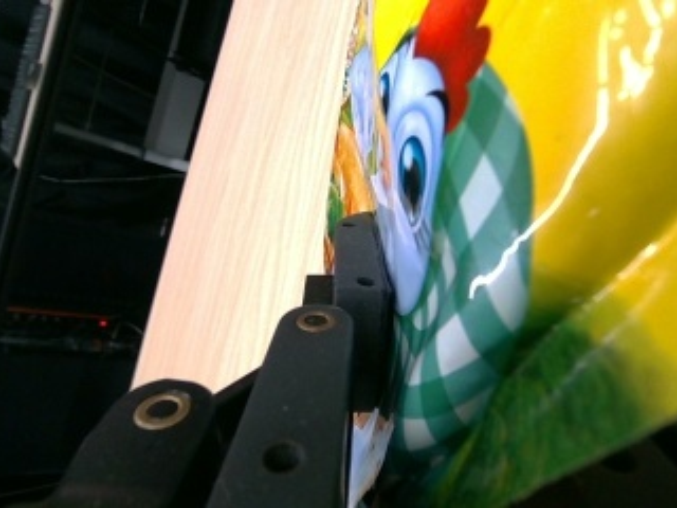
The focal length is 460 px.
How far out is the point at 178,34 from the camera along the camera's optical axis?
118.2 centimetres

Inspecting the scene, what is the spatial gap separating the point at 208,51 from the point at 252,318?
1.07 meters

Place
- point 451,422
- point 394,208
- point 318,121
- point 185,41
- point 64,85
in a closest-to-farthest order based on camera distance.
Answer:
point 451,422
point 394,208
point 318,121
point 64,85
point 185,41

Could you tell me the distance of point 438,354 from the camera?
63 millimetres

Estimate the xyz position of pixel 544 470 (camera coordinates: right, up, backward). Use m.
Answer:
(0.023, -0.024, -0.049)

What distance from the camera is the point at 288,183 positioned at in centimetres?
35.3

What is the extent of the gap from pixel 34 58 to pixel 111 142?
1.036ft

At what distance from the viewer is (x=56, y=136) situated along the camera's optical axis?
59.17 inches

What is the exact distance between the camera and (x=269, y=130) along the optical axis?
1.293 ft

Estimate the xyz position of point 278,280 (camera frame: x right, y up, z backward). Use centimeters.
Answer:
(-4.4, -1.9, -33.9)

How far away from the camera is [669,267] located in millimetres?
42

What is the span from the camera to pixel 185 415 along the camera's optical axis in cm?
6.5

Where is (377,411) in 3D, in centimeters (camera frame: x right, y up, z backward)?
(0.8, -3.2, -9.2)

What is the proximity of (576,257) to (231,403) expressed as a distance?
0.181 feet

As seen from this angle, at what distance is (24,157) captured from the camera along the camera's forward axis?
1064 millimetres

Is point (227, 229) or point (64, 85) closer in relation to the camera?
point (227, 229)

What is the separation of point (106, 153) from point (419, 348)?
6.221 ft

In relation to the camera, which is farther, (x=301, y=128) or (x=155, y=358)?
(x=155, y=358)

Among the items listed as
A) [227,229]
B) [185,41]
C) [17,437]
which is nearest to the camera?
[227,229]

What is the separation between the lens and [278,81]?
1.310 ft

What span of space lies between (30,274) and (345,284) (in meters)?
1.97

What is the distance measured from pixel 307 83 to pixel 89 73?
1.68 meters

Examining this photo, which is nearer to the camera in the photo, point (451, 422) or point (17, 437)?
point (451, 422)
